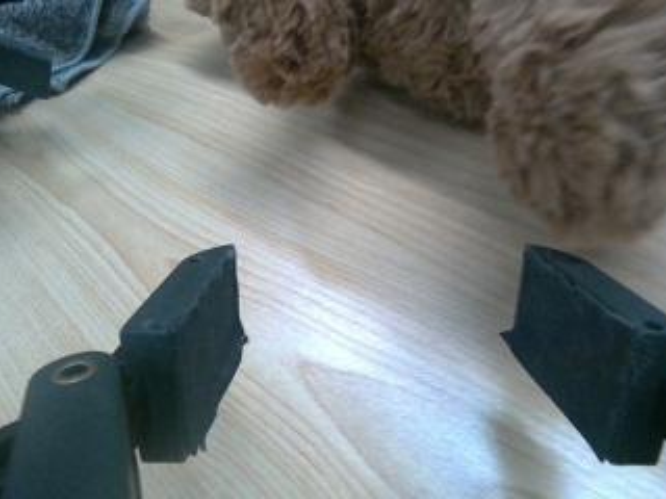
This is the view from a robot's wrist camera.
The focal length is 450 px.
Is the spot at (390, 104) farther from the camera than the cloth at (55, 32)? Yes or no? no
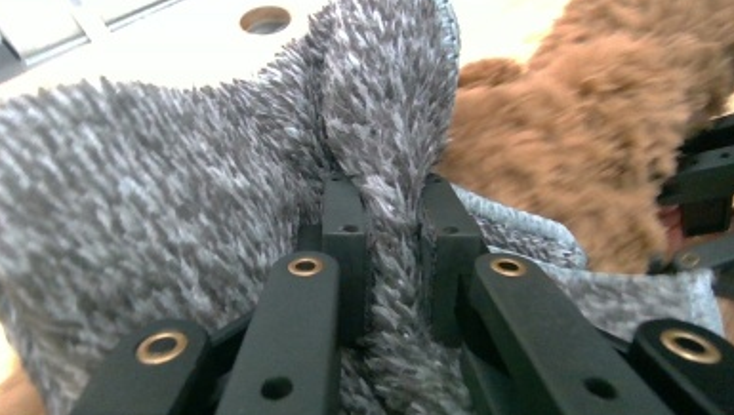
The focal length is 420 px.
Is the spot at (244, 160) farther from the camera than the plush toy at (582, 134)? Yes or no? no
